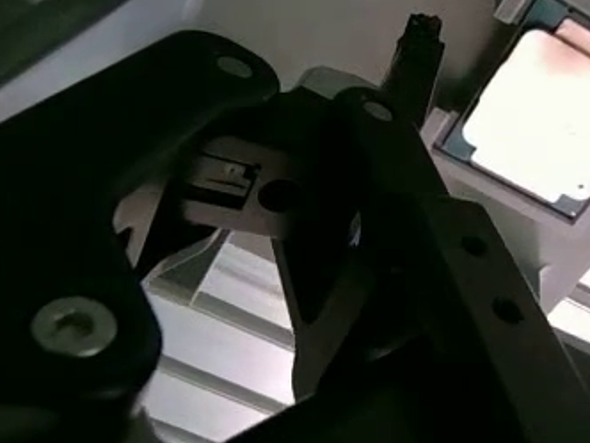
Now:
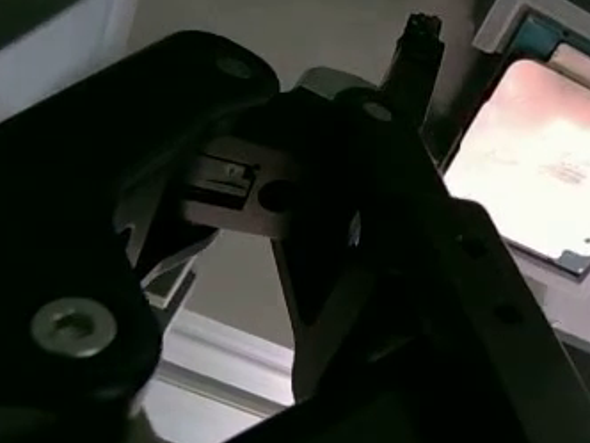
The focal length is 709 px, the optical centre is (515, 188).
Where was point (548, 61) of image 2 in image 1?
[555, 32]
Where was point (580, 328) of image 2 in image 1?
[570, 269]
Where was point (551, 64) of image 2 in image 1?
[558, 35]
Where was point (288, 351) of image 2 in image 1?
hidden
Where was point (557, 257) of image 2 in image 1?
[554, 200]
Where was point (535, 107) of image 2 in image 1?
[543, 70]
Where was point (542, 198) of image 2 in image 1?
[545, 147]
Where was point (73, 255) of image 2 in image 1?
on the gripper
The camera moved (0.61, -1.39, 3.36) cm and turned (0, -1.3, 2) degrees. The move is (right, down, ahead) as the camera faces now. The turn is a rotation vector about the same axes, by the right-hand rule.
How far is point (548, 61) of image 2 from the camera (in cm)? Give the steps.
Match in image 1: (555, 32)
Lens distortion: small
Corrected for the turn = (555, 32) rotated by (0, 1.3, -2) degrees = (566, 30)
Shift in y = 30 - 61 = -31 px
Pixels from centre = 30 - 188 = -158 px
Depth = (focal length * move down - pixels from centre * move ahead) / shift = (709 * (-1.39) - (-158) * 3.36) / (-31) = (-985.51 - (-530.88)) / (-31) = -454.63 / (-31) = 14.7 cm
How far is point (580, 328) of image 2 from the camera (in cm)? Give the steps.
Match in image 1: (570, 269)
Lens distortion: small
Corrected for the turn = (570, 269) rotated by (0, 1.3, -2) degrees = (589, 267)
Shift in y = 267 - 328 = -61 px
Pixels from centre = 267 - 188 = 79 px
Depth = (focal length * move down - pixels from centre * move ahead) / shift = (709 * (-1.39) - 79 * 3.36) / (-61) = (-985.51 - 265.44) / (-61) = -1250.95 / (-61) = 20.5 cm
